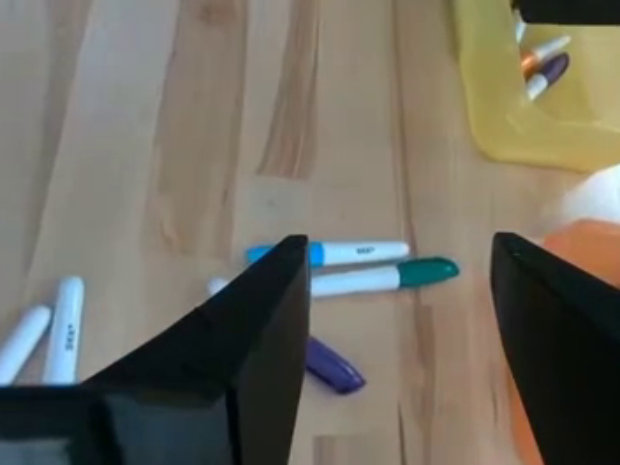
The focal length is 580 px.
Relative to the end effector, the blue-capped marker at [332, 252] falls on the left.
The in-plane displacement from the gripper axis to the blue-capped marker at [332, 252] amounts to 23 millimetres left and 88 millimetres down.
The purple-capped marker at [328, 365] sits 179 millimetres from the gripper's fingertips.
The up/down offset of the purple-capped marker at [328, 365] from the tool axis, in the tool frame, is 126 millimetres down.
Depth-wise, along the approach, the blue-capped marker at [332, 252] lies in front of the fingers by 164 millimetres.
